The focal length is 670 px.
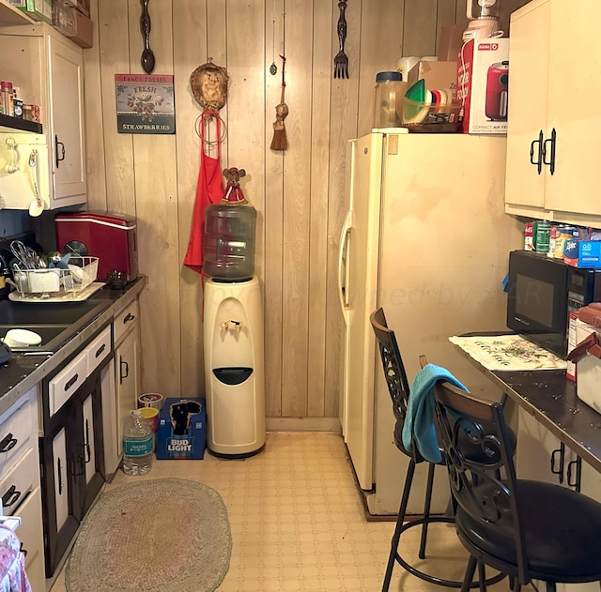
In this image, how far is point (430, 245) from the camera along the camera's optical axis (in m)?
2.68

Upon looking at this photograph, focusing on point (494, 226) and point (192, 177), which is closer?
point (494, 226)

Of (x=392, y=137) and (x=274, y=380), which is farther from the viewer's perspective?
(x=274, y=380)

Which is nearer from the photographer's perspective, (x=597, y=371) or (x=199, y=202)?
(x=597, y=371)

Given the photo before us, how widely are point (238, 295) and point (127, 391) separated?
0.73 meters

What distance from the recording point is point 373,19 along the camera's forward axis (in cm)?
342

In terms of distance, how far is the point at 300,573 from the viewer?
248 centimetres

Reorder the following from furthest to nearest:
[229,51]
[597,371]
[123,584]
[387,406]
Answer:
1. [229,51]
2. [387,406]
3. [123,584]
4. [597,371]

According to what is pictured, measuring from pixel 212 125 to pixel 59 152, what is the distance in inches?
32.6

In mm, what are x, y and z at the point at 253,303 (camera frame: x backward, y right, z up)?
(-3336, -238, -38)

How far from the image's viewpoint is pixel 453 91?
2.75m

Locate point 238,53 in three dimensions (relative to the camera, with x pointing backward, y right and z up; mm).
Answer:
(-3432, -322, 1250)

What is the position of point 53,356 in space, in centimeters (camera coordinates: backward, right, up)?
(-210, -78, -19)

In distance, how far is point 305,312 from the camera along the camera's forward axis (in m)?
3.70

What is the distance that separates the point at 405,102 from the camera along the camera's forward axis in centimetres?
282

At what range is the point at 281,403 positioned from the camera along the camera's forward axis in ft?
12.5

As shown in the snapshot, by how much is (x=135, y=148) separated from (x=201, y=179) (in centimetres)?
38

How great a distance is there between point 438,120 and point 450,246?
0.51 meters

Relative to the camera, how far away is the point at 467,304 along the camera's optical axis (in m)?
2.73

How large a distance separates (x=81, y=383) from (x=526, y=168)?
182cm

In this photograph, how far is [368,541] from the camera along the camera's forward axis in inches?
106

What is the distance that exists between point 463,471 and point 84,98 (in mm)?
2757

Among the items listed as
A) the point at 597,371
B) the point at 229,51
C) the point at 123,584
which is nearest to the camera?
the point at 597,371
